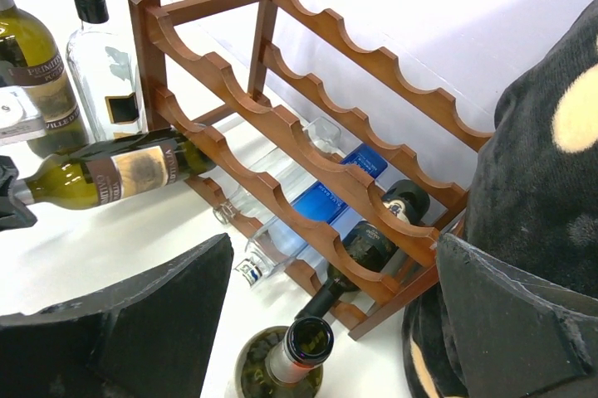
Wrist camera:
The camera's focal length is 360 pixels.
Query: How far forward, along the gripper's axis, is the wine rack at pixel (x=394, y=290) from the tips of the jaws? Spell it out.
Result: ten centimetres
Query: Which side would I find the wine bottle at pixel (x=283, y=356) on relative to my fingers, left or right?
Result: left
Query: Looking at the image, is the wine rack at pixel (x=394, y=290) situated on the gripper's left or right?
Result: right
